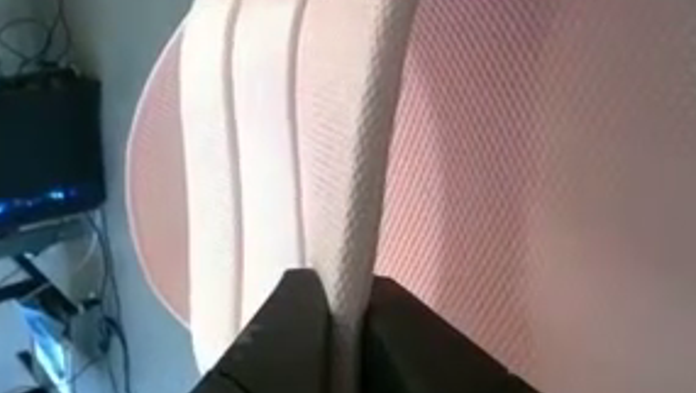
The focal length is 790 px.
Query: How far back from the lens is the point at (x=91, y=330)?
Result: I'd say 122.1 in.
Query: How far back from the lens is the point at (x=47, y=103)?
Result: I'd say 103.5 in.
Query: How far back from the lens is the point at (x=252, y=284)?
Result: I'd say 5.1 in.
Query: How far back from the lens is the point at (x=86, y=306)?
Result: I'd say 121.1 in.
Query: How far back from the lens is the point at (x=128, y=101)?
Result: I'd say 99.7 in.
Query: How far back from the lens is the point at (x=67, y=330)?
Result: I'd say 122.7 in.
